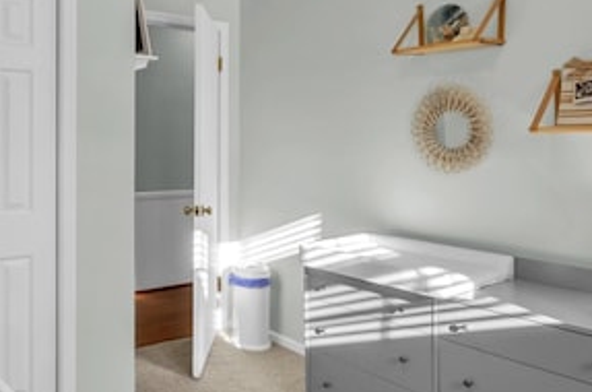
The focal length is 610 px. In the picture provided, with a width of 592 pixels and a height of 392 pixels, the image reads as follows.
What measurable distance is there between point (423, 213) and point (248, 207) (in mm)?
1295

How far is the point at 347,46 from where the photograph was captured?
133 inches

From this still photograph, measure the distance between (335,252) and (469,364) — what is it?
41.4 inches

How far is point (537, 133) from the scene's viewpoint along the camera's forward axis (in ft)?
8.81

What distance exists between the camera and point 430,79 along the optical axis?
3049 millimetres

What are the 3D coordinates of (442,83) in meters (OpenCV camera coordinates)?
(0.66, -0.54, 3.00)

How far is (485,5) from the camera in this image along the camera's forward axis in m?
2.83

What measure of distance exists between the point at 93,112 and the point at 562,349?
1.94m

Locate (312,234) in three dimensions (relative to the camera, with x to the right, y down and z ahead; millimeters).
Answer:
(70, 213, 3658)

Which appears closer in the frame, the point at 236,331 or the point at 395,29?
the point at 395,29

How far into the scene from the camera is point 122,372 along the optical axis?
2.74m

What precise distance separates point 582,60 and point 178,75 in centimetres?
326

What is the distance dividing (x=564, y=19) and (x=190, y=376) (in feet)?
7.99

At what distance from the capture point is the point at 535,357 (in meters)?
2.25

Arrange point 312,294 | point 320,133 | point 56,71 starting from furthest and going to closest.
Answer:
1. point 320,133
2. point 312,294
3. point 56,71

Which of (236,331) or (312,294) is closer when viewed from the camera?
(312,294)

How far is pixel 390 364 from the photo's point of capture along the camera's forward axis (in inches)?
104

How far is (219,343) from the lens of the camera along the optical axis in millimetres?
3878

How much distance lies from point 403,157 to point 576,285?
94 centimetres

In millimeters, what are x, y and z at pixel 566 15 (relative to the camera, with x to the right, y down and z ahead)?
(1030, -719, 2594)

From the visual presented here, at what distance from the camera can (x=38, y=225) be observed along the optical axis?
243 centimetres

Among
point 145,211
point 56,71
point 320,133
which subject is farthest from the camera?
point 145,211

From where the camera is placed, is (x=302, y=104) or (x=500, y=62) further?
(x=302, y=104)
